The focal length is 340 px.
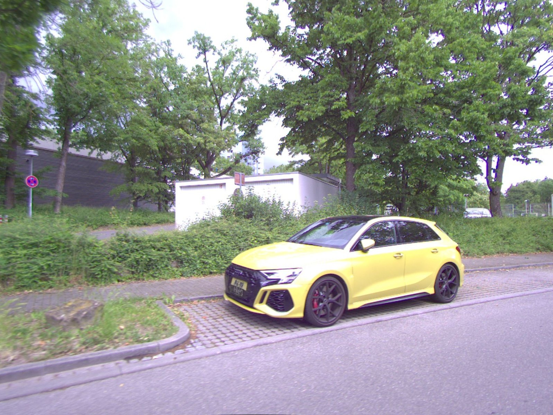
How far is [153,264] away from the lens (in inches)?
283

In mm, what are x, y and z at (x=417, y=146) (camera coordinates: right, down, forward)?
(4592, -1928, 11435)

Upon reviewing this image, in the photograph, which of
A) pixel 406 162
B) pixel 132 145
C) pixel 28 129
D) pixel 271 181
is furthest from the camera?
pixel 132 145

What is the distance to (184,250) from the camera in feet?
25.1

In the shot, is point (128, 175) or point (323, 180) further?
point (128, 175)

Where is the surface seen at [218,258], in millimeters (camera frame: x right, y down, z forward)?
(-1381, 1156, 7985)

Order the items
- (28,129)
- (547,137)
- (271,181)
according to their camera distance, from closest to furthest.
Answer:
(271,181), (547,137), (28,129)

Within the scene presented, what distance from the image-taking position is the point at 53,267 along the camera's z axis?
6.24 m

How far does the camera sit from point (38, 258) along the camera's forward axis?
6169 millimetres

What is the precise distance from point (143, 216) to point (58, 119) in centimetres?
806

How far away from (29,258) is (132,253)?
71.6 inches

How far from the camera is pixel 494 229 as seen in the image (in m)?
14.2

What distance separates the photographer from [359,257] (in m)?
4.81

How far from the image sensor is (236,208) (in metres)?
9.66

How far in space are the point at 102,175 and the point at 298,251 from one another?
32.1 metres

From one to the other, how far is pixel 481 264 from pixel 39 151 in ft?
100.0

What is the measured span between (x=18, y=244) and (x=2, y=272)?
63cm

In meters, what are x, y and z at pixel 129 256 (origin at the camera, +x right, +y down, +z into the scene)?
(-3.07, 0.97, 6.90)

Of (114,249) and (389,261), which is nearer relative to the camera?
(389,261)

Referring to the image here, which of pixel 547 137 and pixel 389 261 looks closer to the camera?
pixel 389 261

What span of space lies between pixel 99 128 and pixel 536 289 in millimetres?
24967

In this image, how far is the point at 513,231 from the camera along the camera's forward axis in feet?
48.7

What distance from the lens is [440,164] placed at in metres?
14.0
